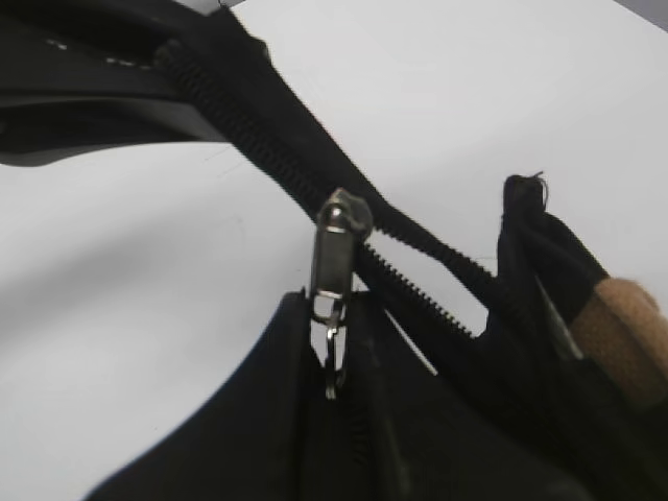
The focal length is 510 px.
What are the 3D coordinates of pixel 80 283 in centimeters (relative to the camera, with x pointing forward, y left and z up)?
(35.3, 17.5, -3.5)

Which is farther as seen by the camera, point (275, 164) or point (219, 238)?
point (219, 238)

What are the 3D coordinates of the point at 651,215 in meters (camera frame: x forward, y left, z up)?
(0.294, -0.179, 0.009)

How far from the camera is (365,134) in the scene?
362 mm

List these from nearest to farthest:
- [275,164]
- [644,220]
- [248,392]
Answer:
[248,392] < [275,164] < [644,220]

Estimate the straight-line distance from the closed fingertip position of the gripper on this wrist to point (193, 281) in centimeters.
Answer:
23.4

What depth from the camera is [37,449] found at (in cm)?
30.3

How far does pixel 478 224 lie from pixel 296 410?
9.98 inches

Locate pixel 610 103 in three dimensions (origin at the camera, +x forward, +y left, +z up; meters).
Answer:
(0.334, -0.177, 0.083)

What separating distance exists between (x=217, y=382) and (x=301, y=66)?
9.73 inches

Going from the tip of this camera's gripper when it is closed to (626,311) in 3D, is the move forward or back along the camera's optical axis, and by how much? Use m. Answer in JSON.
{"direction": "back", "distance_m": 0.031}

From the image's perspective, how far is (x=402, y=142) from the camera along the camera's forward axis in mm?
352

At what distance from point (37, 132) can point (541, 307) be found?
13.4 cm

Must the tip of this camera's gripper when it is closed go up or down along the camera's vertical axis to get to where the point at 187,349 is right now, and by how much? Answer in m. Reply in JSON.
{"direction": "down", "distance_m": 0.046}

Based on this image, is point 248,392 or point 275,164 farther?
point 275,164

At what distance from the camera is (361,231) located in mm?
102

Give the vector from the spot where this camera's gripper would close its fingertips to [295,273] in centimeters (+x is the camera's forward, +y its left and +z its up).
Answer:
(20.2, 2.4, -0.1)

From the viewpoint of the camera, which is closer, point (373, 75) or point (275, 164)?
point (275, 164)

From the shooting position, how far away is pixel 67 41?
0.394 ft

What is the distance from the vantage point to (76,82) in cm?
11.9

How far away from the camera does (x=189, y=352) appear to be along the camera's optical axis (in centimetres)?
31.3

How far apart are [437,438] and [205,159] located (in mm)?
345

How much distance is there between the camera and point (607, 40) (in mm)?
359

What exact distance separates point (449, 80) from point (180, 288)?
0.777 feet

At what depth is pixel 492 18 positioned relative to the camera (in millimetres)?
390

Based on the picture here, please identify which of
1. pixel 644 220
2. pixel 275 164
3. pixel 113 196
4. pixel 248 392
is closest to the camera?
pixel 248 392

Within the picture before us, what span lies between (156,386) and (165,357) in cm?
1.7
